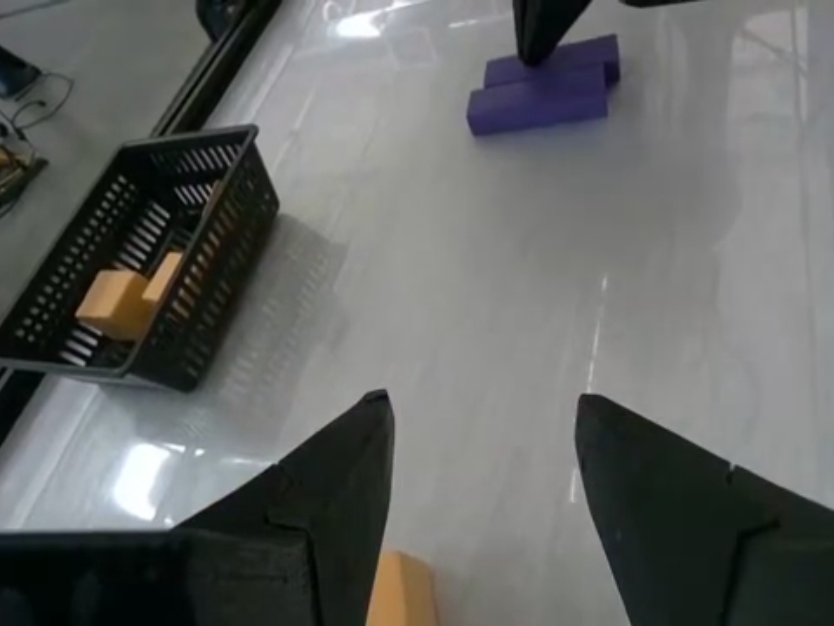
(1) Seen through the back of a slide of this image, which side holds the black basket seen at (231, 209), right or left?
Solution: right
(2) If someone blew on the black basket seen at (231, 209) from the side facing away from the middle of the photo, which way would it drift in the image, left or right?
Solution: right
